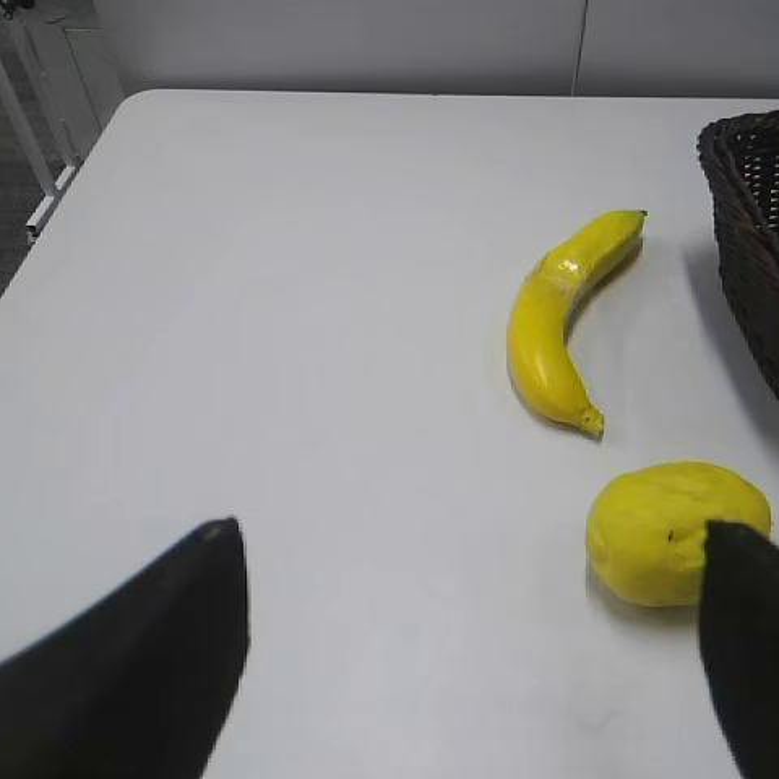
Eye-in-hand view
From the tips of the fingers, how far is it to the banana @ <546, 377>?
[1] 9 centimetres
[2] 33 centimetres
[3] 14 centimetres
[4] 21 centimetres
2
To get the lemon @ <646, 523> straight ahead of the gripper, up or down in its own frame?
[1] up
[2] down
2
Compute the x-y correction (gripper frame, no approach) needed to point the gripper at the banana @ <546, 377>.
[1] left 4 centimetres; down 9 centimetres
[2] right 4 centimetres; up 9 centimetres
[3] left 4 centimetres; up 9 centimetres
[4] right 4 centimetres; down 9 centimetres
4
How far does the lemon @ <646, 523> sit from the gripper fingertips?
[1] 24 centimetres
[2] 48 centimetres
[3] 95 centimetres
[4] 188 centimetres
1
